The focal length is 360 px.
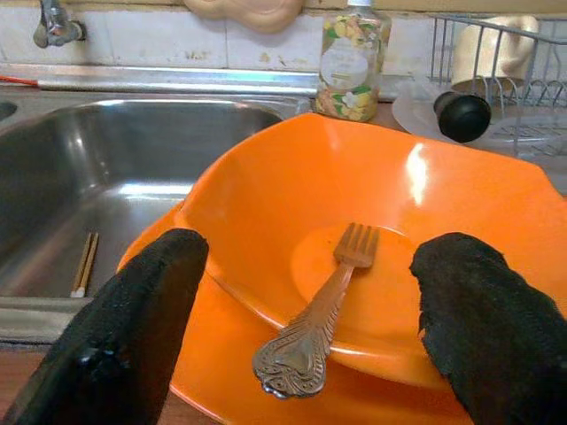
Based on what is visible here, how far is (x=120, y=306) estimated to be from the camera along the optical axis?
0.06m

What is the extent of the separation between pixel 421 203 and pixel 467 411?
17.4cm

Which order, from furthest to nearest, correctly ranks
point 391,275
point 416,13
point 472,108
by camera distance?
point 416,13 > point 472,108 > point 391,275

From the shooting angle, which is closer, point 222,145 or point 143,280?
point 143,280

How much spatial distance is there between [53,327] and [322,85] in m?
0.39

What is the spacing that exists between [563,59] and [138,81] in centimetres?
63.4

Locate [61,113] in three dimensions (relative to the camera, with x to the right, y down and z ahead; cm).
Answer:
(-30.1, -12.9, 48.6)

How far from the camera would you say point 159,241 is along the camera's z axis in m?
0.09

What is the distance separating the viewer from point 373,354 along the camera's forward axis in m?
0.11

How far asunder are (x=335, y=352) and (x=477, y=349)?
47mm

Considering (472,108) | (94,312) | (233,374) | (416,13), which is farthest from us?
(416,13)

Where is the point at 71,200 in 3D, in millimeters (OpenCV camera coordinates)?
(-303, -11, 511)

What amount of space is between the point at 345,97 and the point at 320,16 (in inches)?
6.37

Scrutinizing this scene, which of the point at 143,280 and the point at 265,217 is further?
the point at 265,217

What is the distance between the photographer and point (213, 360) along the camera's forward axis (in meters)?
0.16

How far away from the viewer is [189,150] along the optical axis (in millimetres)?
539

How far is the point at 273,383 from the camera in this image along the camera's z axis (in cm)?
8.6

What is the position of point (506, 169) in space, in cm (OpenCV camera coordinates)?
(13.6, -2.4, 21.6)

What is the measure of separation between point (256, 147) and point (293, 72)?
38.1 centimetres

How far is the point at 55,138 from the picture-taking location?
18.98 inches

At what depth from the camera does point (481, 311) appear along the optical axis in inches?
2.86

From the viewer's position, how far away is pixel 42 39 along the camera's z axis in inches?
19.05

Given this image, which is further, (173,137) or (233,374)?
(173,137)
